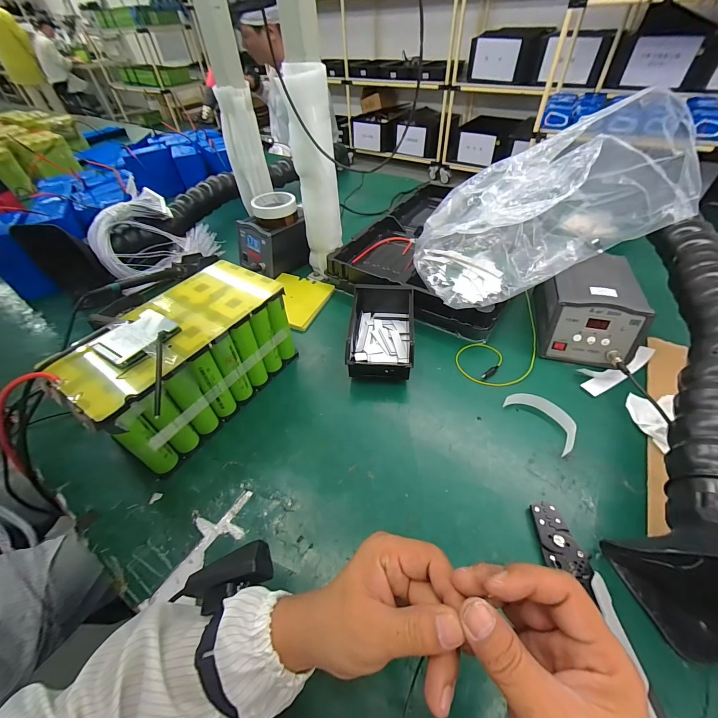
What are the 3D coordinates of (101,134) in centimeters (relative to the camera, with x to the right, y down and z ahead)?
(-139.9, -121.6, 175.7)

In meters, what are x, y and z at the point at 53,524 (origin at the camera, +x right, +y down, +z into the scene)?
(-0.549, 0.297, 0.582)

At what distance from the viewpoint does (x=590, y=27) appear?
5.623 feet

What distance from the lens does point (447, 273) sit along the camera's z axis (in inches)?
23.15

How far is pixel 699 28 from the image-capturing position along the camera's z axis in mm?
1513

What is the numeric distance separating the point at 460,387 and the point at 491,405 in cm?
5.2

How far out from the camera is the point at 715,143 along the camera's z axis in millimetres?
1365

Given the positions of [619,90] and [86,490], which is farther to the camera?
[619,90]

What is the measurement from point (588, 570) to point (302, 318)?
0.55 meters

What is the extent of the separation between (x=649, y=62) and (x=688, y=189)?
2036 millimetres

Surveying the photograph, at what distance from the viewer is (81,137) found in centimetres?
163.2

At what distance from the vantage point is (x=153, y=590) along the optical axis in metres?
0.34

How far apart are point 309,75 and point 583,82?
220.7 centimetres

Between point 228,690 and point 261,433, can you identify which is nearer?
point 228,690

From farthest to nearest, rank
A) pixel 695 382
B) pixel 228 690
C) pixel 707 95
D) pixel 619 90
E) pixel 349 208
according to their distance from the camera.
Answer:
pixel 619 90, pixel 707 95, pixel 349 208, pixel 695 382, pixel 228 690

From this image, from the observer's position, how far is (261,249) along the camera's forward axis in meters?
0.71

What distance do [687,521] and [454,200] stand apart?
483 millimetres

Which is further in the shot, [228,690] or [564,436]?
[564,436]

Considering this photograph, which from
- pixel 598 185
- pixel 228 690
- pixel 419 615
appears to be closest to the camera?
pixel 419 615

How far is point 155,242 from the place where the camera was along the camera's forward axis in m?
0.81

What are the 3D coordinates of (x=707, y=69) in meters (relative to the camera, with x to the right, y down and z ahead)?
(1.679, -1.396, 1.561)

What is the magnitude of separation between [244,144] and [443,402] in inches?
25.88

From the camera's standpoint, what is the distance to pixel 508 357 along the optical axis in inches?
21.38
